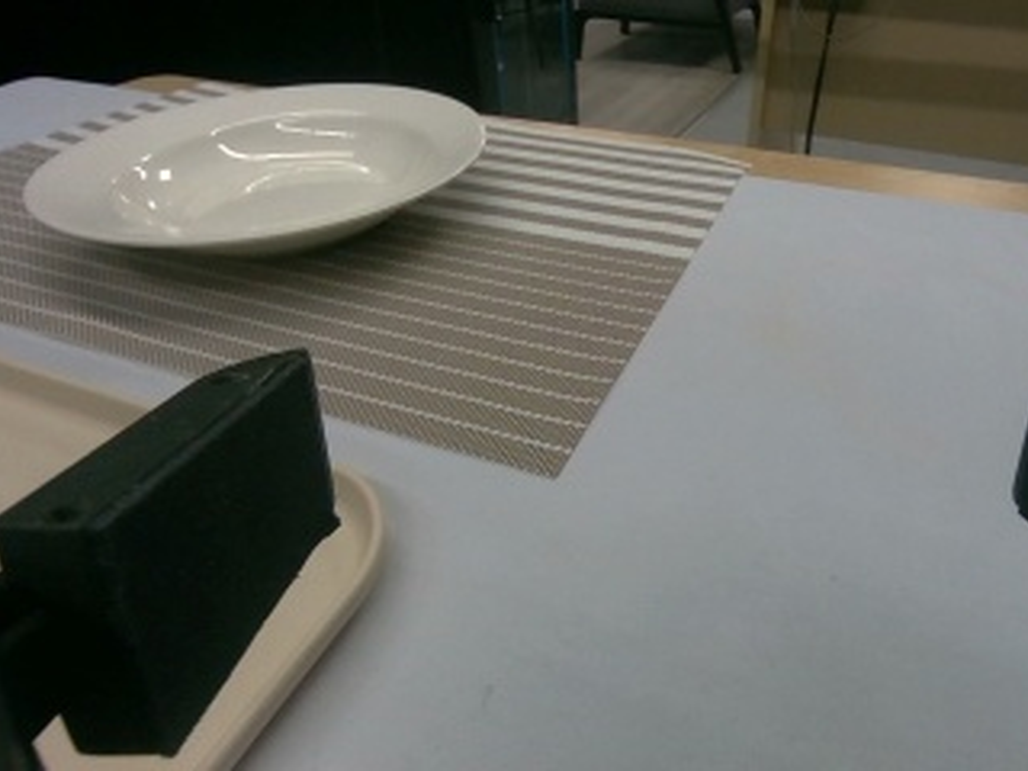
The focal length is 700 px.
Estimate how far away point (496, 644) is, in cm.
17.7
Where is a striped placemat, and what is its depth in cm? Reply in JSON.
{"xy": [473, 322], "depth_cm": 29.0}
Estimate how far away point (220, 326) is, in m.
0.289
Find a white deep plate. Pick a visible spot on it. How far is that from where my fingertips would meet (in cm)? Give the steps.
Where the fingertips would meet: pixel (677, 426), depth: about 11.2 cm
White deep plate: pixel (248, 159), depth: about 40.2 cm
Forward = object depth - fingertip depth = 40.2 - 11.2 = 29.0 cm
Right of the fingertips: about -22.5 cm
Down from the fingertips: about -13.8 cm
Straight-line distance = sqrt(forward^2 + right^2 + down^2) = sqrt(29.0^2 + (-22.5)^2 + (-13.8)^2) = 39.2 cm
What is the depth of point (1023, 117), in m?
1.300
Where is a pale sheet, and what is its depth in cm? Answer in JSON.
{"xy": [843, 483], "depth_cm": 21.8}
